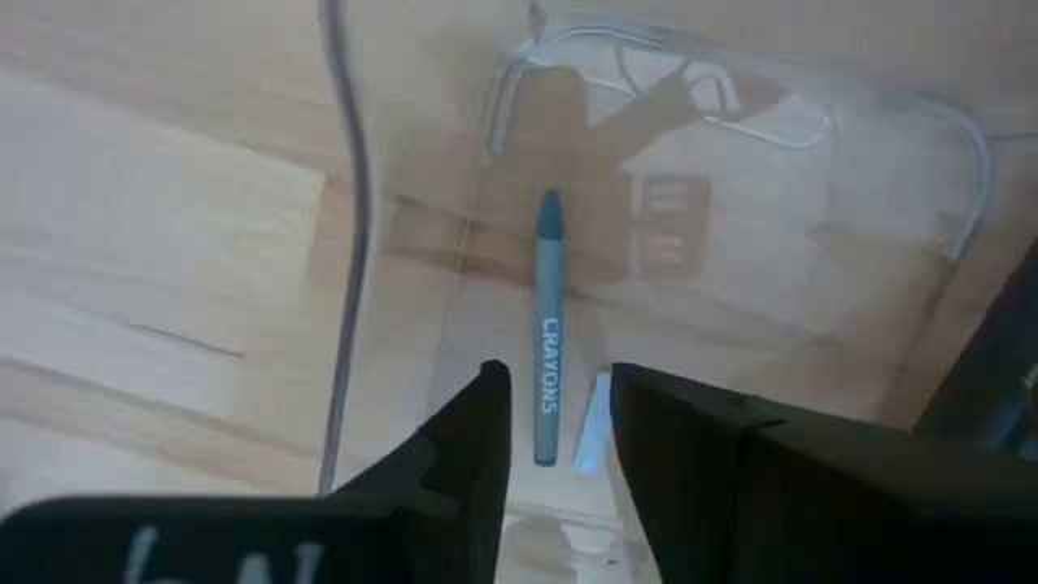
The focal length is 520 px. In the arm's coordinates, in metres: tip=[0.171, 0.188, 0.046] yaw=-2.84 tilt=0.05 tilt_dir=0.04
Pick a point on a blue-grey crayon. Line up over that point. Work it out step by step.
Blue-grey crayon: at (550, 331)
Where the gripper would land: (565, 292)
Offset right in the picture ≈ -0.005 m
Offset up in the picture ≈ -0.011 m
Picture right, in the arm's axes = (cos(yaw), sin(yaw)) = (cos(-2.84), sin(-2.84)) = (-0.955, -0.297)
Picture up, in the arm's axes = (-sin(yaw), cos(yaw)) = (0.297, -0.955)
Move = offset right × picture right + offset up × picture up = -0.005 × (-0.955, -0.297) + (-0.011) × (0.297, -0.955) = (0.002, 0.012) m
New position = tip + move = (0.171, 0.188) + (0.002, 0.012) = (0.173, 0.200) m
Length of the move = √(0.002² + 0.012²) = 0.012 m
Lined up before moving (within 0.02 m)? 0.012 < 0.02, so yes
